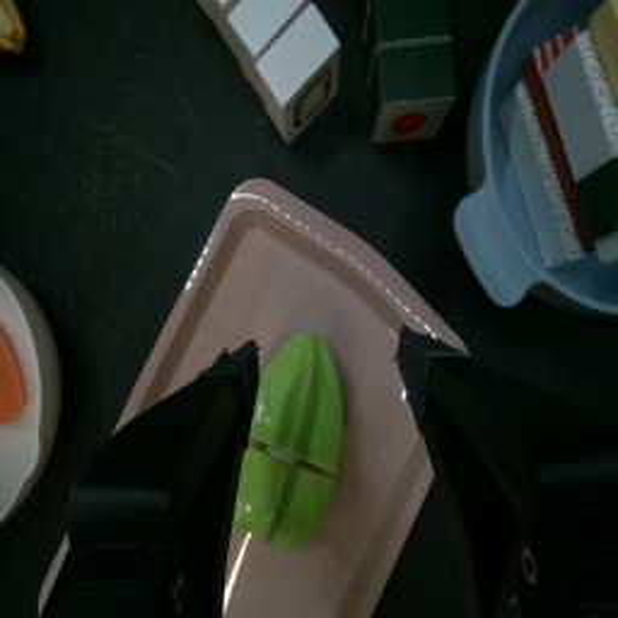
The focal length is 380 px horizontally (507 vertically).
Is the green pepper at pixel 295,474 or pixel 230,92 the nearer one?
The green pepper at pixel 295,474
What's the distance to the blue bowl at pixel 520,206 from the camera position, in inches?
7.8in
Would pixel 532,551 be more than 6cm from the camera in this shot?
Yes
